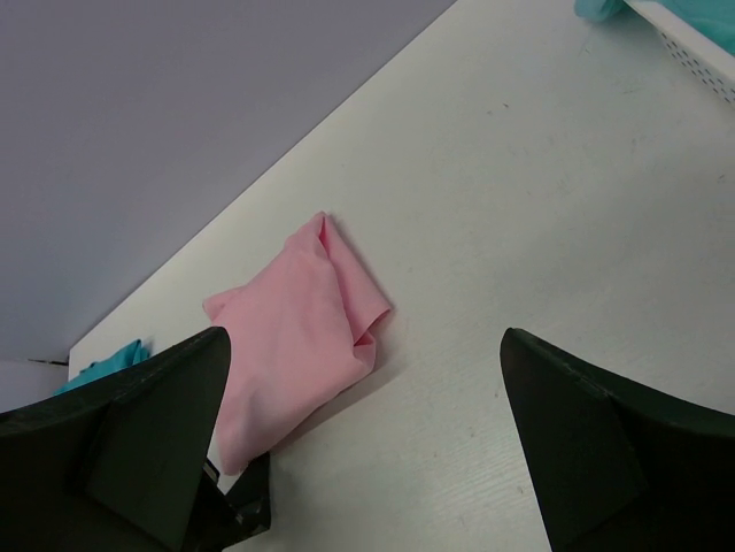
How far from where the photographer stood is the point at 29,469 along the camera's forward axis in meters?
0.063

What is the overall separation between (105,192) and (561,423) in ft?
2.071

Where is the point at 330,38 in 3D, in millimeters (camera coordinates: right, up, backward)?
(-39, 264, -503)

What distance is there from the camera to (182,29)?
449mm

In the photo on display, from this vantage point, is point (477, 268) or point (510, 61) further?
point (510, 61)

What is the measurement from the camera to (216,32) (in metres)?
0.462

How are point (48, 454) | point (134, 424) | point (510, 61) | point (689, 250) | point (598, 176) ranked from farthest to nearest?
point (510, 61) > point (598, 176) > point (689, 250) > point (134, 424) > point (48, 454)

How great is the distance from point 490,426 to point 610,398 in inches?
11.19

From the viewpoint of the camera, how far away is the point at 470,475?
0.344 metres

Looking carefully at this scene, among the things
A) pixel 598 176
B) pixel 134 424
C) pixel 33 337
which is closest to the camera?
pixel 134 424

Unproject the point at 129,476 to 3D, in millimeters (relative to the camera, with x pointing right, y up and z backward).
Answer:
(-47, -40, -88)

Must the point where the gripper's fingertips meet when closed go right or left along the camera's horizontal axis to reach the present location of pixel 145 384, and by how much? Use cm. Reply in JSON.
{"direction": "left", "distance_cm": 4.4}

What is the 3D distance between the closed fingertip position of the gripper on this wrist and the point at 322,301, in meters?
0.295

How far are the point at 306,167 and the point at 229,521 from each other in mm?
403

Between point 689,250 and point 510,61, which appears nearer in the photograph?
point 689,250

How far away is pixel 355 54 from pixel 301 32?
0.070m

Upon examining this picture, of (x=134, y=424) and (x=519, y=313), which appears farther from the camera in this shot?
(x=519, y=313)

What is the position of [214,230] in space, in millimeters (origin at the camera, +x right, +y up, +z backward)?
(-223, 65, -667)

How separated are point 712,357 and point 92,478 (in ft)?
1.088

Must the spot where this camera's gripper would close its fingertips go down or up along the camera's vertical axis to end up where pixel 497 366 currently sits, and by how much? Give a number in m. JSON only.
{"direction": "down", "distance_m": 0.054}

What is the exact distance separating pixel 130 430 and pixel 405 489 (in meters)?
0.329

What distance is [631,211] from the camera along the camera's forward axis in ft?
1.092

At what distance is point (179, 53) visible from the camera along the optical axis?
468mm

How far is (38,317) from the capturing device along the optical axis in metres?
0.750

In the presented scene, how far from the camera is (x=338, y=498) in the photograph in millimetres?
407

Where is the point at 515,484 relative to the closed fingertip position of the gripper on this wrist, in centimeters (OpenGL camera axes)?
(11.1, -13.3, -17.4)

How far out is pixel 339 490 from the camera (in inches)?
16.11
